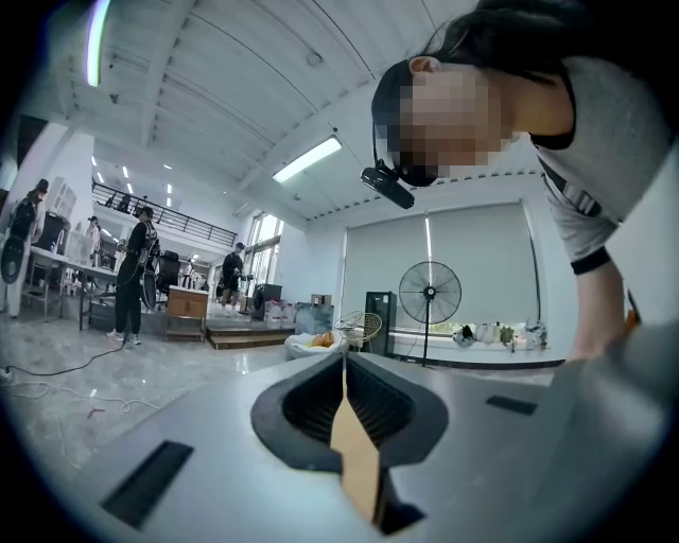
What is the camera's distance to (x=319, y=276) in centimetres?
354.1

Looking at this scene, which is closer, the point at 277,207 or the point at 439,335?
the point at 439,335

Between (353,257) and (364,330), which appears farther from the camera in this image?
(353,257)

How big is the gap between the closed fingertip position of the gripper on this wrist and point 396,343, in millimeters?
2667

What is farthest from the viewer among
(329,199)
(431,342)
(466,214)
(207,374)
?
(329,199)

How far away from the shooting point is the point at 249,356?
1816mm

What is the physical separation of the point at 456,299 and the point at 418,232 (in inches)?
59.07

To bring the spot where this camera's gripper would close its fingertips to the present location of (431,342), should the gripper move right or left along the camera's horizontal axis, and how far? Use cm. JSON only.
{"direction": "right", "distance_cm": 128.9}

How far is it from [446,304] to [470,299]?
79.7 centimetres

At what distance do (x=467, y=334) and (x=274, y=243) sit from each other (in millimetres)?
5677

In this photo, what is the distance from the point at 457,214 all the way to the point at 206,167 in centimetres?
446.8

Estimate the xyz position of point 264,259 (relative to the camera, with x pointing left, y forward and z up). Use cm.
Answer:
(276.6, 540.9, 48.6)

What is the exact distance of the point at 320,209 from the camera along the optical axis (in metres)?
3.483

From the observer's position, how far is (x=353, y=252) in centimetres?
340.7

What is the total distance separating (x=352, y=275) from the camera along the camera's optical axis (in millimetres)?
3317

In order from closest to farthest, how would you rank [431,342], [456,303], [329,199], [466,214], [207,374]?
1. [207,374]
2. [456,303]
3. [431,342]
4. [466,214]
5. [329,199]

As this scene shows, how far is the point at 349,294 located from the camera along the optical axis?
3.278 metres

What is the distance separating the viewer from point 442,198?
231.7 centimetres

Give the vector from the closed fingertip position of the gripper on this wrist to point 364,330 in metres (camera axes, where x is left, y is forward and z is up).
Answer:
(-0.321, 2.117, -0.783)

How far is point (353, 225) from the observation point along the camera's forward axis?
11.261 feet

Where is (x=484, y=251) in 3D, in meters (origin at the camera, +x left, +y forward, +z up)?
(-2.295, 2.064, 0.338)

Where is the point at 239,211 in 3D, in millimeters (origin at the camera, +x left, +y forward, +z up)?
(4670, 6309, 2800)

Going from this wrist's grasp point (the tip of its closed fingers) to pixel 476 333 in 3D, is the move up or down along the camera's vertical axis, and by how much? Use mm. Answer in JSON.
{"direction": "down", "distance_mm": 822}

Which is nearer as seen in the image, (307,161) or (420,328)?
(307,161)

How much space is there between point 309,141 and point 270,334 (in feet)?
10.492

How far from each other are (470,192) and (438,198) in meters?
0.546

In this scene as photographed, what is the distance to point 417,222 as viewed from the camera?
2752mm
